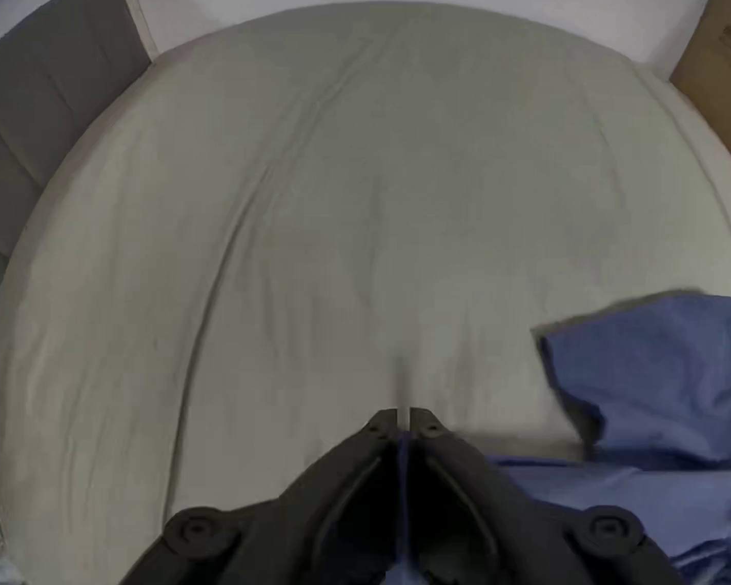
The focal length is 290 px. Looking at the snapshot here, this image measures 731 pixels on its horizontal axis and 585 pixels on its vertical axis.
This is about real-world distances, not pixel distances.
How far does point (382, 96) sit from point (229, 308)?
0.211 meters

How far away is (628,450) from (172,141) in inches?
16.88

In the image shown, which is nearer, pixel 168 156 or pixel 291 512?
pixel 291 512

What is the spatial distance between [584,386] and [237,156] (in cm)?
27.7

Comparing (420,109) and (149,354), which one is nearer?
(149,354)

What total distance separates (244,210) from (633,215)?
11.18 inches

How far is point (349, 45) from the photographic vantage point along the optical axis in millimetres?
283

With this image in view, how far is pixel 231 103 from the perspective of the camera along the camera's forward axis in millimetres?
242

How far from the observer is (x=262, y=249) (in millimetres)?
163

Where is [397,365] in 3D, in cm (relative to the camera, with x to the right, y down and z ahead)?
(1.4, 3.4, 13.2)

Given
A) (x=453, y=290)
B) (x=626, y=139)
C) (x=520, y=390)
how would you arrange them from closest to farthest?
(x=520, y=390)
(x=453, y=290)
(x=626, y=139)

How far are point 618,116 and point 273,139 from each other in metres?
0.378

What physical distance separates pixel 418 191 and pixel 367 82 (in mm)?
156

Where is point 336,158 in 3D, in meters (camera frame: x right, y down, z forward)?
(-0.022, -0.092, 0.188)

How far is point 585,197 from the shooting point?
16.2 cm

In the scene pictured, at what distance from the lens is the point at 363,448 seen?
0.081m

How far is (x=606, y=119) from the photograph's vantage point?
0.207 m

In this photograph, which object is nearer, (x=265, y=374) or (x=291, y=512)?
(x=291, y=512)

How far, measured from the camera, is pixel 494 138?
188 millimetres

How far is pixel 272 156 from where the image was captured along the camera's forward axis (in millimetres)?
196

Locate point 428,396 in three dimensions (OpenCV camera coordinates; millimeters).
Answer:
(28, 47, 125)

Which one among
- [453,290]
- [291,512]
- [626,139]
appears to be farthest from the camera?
[626,139]

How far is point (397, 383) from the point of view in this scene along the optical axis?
0.421 ft
